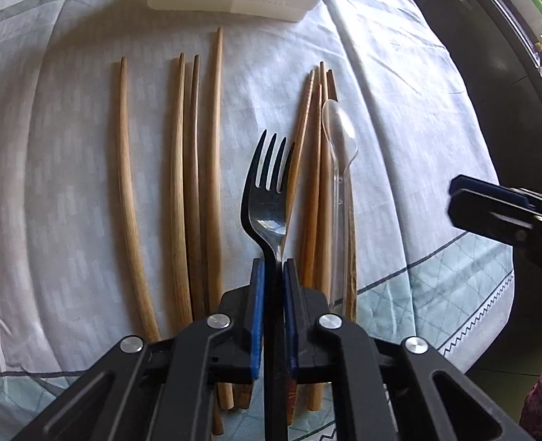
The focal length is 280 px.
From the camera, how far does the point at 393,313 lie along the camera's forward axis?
177 mm

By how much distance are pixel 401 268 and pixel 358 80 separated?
0.153 meters

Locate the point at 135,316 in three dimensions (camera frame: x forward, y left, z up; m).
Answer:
(0.124, 0.069, -0.050)

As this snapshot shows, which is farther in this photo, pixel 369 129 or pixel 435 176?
pixel 435 176

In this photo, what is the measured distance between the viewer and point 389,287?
0.585ft

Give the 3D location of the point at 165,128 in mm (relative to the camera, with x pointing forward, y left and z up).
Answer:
(144, 60, 51)

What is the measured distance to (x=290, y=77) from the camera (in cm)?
17.7

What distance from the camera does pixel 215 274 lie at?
5.43 inches

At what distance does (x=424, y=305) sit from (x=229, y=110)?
0.201 meters

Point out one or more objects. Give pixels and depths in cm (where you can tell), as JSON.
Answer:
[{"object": "clear plastic spoon", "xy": [339, 139]}, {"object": "black fork", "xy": [268, 193], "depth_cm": 13.7}]

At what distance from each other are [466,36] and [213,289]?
2.917ft

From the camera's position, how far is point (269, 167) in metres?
0.151

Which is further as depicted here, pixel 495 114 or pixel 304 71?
pixel 495 114

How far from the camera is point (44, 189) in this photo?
0.115 metres

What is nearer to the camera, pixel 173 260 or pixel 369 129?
pixel 173 260

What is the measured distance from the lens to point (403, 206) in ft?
0.634

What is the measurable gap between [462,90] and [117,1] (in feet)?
1.298

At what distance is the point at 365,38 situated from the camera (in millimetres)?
217
